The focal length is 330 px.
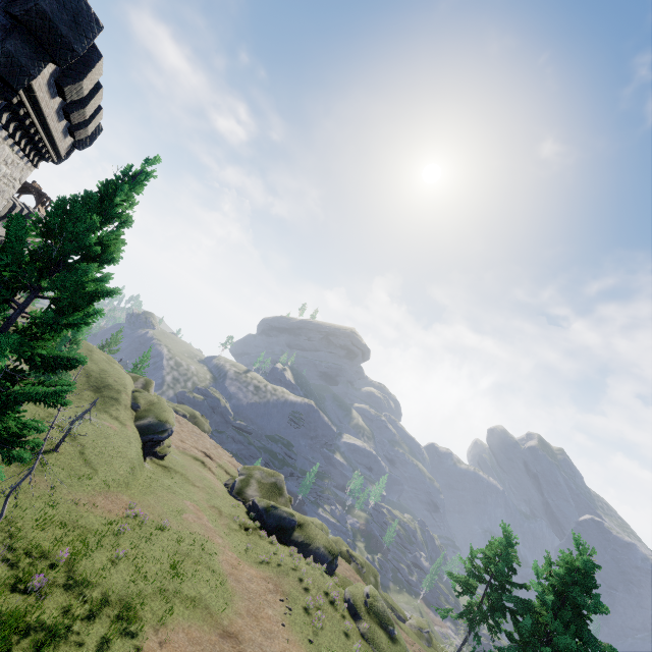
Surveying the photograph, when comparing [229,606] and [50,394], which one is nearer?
[50,394]

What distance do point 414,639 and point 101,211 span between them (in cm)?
6518

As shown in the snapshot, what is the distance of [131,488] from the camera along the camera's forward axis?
27281 mm

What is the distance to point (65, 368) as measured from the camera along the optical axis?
9398mm

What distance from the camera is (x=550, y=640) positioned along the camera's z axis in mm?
19219

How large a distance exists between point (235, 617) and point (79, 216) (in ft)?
74.3

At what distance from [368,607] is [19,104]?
114 feet

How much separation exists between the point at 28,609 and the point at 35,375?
18.3 m

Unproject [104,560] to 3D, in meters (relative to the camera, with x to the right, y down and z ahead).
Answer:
(-11.71, 12.41, 17.23)

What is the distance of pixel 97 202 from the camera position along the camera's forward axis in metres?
8.52

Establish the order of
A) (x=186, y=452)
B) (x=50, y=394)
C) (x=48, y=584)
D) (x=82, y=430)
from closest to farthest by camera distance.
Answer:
(x=50, y=394) → (x=48, y=584) → (x=82, y=430) → (x=186, y=452)

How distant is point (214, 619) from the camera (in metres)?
18.1

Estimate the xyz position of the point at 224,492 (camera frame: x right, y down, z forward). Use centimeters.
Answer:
(-1266, 2080, 4072)

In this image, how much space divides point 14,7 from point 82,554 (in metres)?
22.1

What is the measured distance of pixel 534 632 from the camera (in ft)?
63.7

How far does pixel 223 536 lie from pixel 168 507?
5.56 meters

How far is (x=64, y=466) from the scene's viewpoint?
23141 millimetres

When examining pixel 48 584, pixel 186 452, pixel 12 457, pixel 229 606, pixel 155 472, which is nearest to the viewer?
pixel 12 457

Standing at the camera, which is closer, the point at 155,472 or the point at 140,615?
the point at 140,615

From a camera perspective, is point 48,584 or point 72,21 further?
point 48,584

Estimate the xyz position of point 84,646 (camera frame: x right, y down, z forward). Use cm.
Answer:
(-928, 1229, 1250)

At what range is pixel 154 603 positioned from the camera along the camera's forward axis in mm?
16641

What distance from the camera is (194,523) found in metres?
27.9
